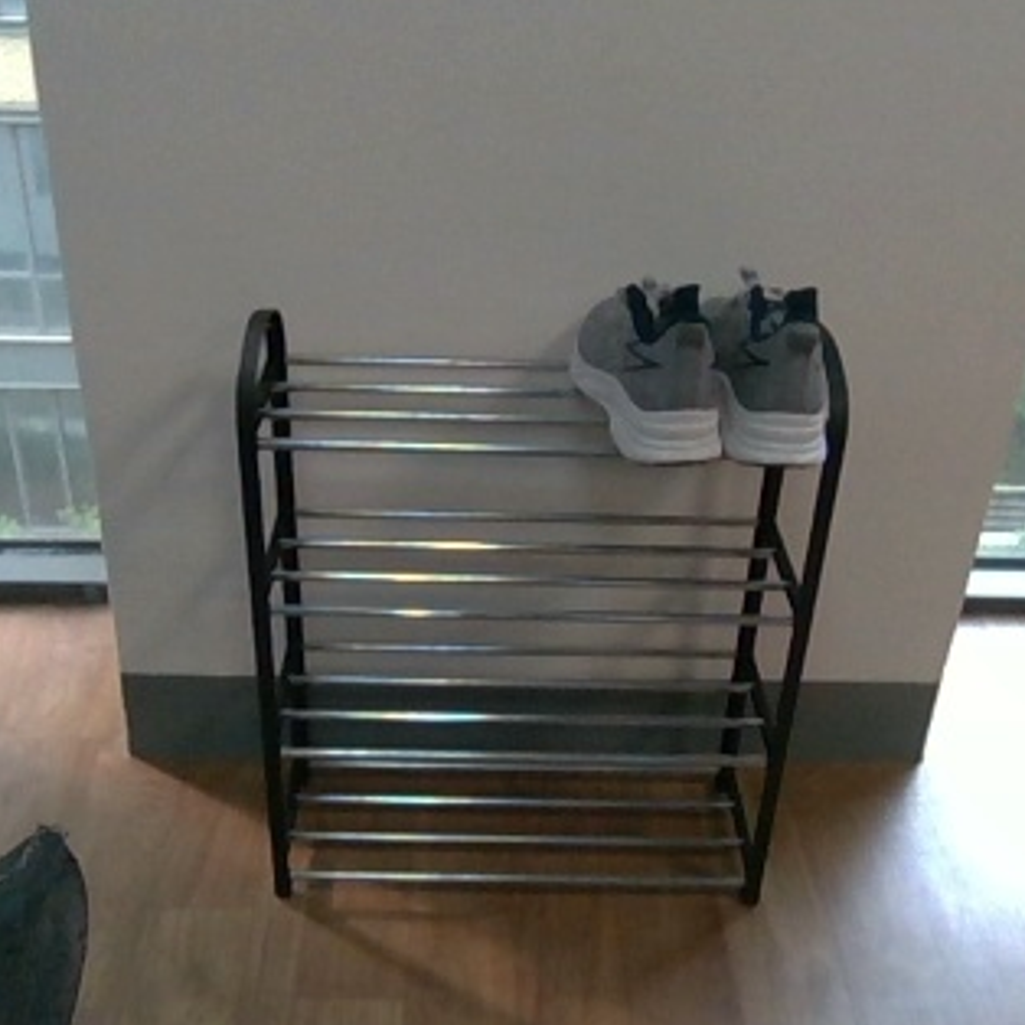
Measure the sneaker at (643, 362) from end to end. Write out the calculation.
True size ≈ 14.8 cm
Opposite edges: (638, 286), (650, 462)
Size in pixels = sqrt((650 - 638)^2 + (462 - 286)^2) = 176 px
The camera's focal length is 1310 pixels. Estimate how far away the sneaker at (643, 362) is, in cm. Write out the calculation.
Distance from the camera = focal length * true size / size in pixels = 1310 * 14.8 / 176 = 110.2 cm
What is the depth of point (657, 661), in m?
1.359
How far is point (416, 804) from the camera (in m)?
1.268
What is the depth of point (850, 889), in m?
1.194
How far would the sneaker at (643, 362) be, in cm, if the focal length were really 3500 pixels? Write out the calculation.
Distance from the camera = focal length * true size / size in pixels = 3500 * 14.8 / 176 = 294.3 cm
